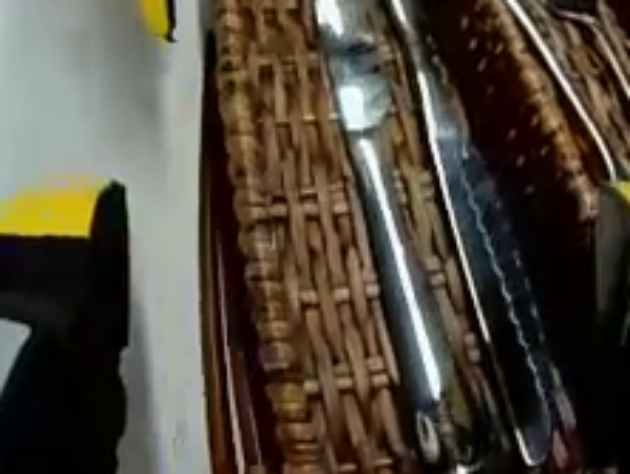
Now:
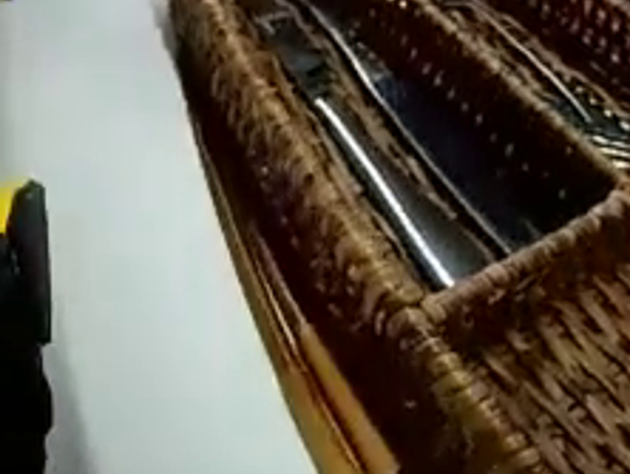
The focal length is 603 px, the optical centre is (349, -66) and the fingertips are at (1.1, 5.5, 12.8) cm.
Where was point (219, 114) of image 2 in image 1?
[233, 144]
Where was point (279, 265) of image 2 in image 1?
[250, 381]
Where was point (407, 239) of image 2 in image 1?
[409, 380]
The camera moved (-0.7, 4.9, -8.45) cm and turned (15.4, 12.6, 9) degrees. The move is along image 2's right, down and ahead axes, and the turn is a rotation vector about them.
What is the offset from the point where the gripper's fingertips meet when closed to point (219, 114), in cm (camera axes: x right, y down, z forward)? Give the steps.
Same point in image 1: (233, 144)
Lens distortion: large, but it has little effect on this depth
Without the rotation = (233, 144) rotated by (-15.4, -12.6, -9) degrees = (114, 407)
Parallax in y = 407 - 114 = 293 px
Pixels from centre = 407 - (-66) = 473 px
Depth = (focal length · move down - pixels from centre · move ahead) / parallax = (603 · 4.9 - 473 · (-8.45)) / 293 = (2954.7 - (-3996.85)) / 293 = 6951.55 / 293 = 23.7 cm
Right of the camera ≈ -5.4 cm
Down from the camera ≈ 7.5 cm
Offset = (right, down, depth) - fingertips = (-5.4, 7.5, 23.7) - (1.1, 5.5, 12.8) = (-6.5, 2.0, 10.9) cm
Between the fingers? no
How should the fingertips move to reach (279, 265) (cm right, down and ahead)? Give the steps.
Same point in image 1: (250, 381)
Lens distortion: too large to triangulate
Depth by eye ≈ 17.1 cm
Right of the camera ≈ -2.3 cm
Down from the camera ≈ 10.6 cm
Offset = (right, down, depth) - fingertips = (-2.3, 10.6, 17.1) - (1.1, 5.5, 12.8) = (-3.4, 5.1, 4.3) cm
Between the fingers? no
